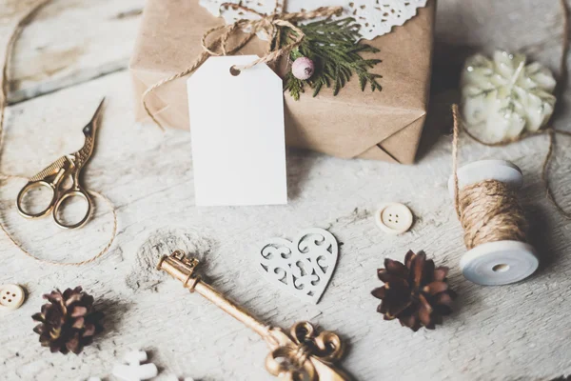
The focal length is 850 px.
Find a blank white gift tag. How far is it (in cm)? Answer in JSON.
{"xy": [236, 133], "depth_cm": 55.9}
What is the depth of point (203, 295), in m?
0.535
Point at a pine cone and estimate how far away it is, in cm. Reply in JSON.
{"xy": [414, 291], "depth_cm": 51.6}
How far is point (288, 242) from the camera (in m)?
0.562
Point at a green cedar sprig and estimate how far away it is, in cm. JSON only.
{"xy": [331, 56], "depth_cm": 55.7}
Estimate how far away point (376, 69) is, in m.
0.554
